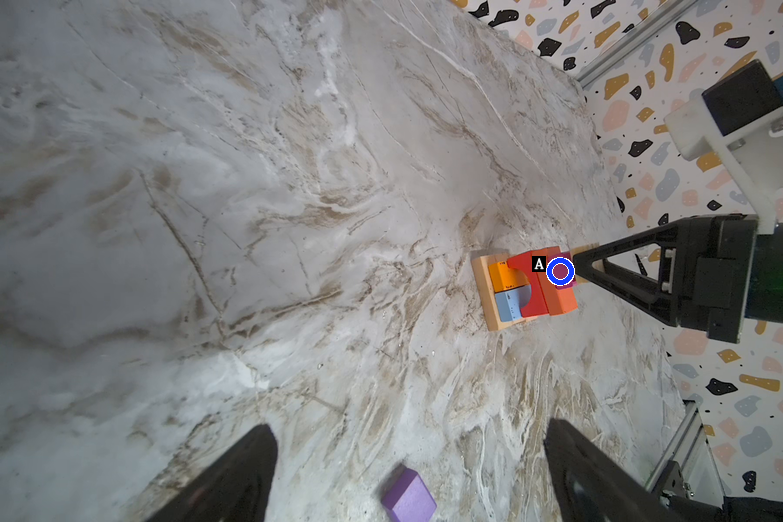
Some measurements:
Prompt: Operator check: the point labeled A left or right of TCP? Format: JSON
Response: {"result": "right"}

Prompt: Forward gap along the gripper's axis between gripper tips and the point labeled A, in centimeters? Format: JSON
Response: {"result_cm": 17.8}

